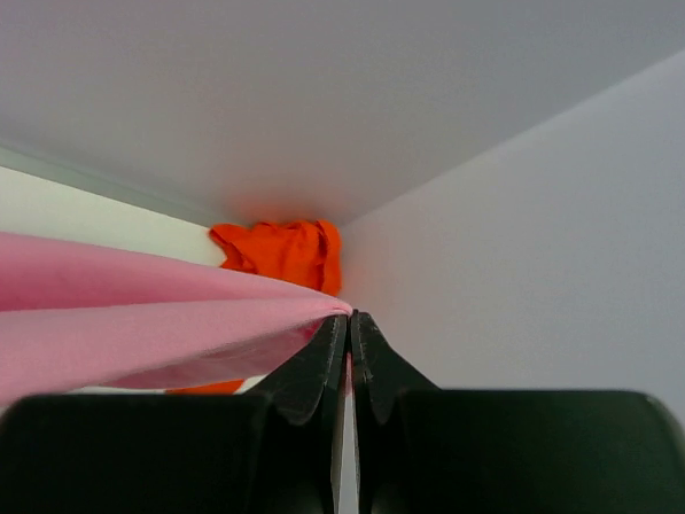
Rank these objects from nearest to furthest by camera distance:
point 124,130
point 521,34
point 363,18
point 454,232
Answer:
point 363,18 → point 521,34 → point 124,130 → point 454,232

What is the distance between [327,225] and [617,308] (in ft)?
1.244

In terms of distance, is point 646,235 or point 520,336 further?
point 520,336

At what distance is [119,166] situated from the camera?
51.8 cm

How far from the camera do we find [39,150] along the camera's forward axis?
1.562 ft

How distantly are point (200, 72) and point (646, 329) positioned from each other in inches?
18.84

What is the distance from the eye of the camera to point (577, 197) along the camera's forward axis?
491 millimetres

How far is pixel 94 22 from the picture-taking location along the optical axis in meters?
0.349

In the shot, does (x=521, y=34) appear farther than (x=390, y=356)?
Yes

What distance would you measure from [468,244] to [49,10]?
476 millimetres

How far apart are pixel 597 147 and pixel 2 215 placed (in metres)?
0.615

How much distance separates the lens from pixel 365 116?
487mm

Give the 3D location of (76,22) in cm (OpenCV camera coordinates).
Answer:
(-20.5, -18.1, 34.7)

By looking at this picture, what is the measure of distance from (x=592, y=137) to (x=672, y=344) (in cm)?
23.2

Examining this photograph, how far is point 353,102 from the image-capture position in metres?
0.466

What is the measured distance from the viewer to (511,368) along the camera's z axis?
50.0 centimetres

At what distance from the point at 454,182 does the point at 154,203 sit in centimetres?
39.0

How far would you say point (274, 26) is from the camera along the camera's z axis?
370 millimetres

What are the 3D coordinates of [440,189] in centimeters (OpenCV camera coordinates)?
(13.4, -9.2, 61.8)

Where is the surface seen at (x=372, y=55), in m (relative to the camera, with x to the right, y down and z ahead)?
(0.027, -0.183, 0.410)

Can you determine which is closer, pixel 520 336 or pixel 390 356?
pixel 390 356

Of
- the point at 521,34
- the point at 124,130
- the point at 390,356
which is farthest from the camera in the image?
the point at 124,130

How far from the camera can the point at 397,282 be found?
634 mm
